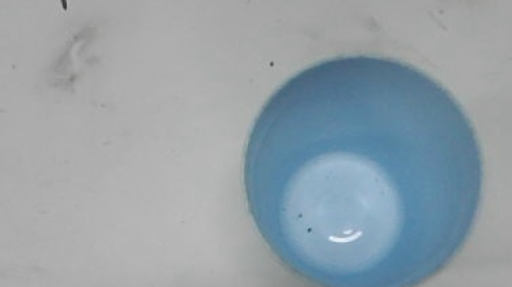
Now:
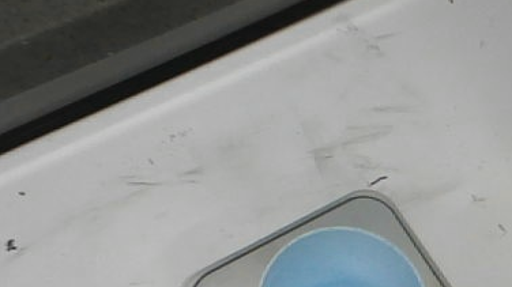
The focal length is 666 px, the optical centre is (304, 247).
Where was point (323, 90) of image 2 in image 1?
out of view
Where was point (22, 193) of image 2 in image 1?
out of view
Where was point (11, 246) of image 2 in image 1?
out of view
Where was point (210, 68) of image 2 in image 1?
out of view
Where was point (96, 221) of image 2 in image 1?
out of view
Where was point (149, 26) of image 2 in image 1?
out of view
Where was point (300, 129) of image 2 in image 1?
out of view
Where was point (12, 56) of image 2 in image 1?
out of view
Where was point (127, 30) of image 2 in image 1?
out of view
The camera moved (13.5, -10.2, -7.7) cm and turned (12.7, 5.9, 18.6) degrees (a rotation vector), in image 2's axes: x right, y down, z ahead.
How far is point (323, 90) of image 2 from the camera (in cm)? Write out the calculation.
Same point in image 1: out of view, so can't triangulate
Depth ≈ 46.7 cm
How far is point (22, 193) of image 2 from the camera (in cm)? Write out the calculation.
Same point in image 1: out of view, so can't triangulate
Depth ≈ 42.8 cm
